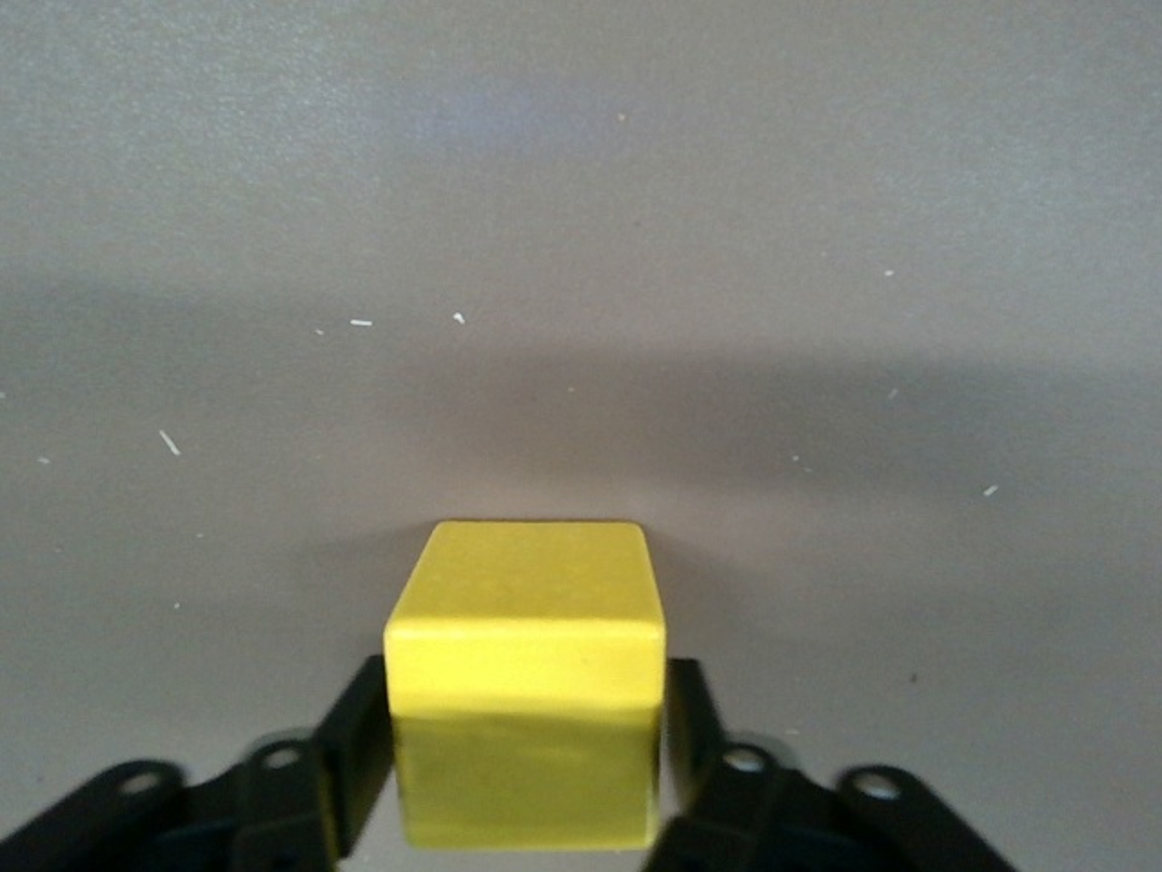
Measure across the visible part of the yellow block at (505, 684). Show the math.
Real span ~ 4.9 cm
Endpoints: (389, 684), (661, 684)
Span in the image = 661 - 389 = 272 px
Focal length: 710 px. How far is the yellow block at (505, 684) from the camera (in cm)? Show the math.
Depth = focal length * real span / span in the image = 710 * 4.9 / 272 = 12.8 cm
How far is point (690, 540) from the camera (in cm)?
17.1
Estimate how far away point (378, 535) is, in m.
0.17
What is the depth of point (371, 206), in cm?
14.9
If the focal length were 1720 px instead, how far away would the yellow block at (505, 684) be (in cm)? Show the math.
Depth = focal length * real span / span in the image = 1720 * 4.9 / 272 = 31.0 cm
